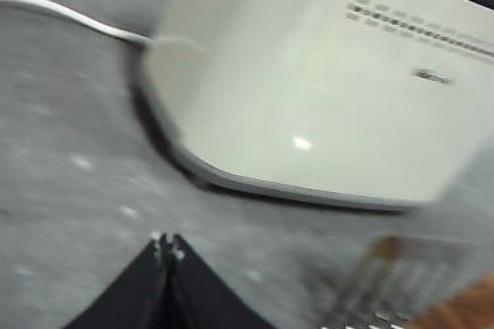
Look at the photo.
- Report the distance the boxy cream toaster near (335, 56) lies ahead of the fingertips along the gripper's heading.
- 219mm.
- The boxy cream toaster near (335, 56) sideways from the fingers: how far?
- Right: 93mm.
